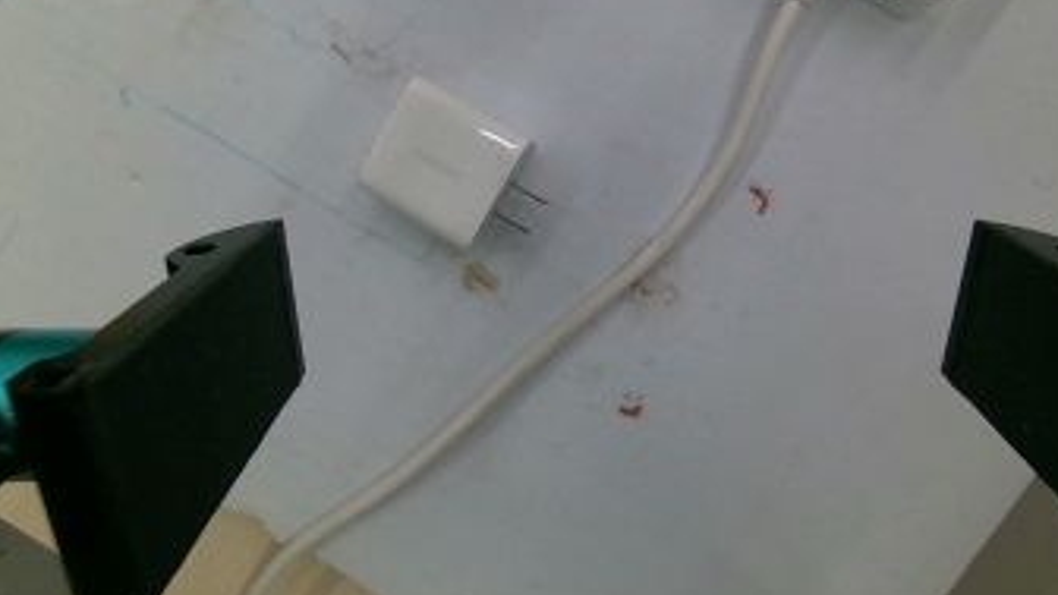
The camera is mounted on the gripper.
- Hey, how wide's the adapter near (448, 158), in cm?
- About 4.6 centimeters across.
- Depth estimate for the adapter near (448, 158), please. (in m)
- That's 0.243 meters.
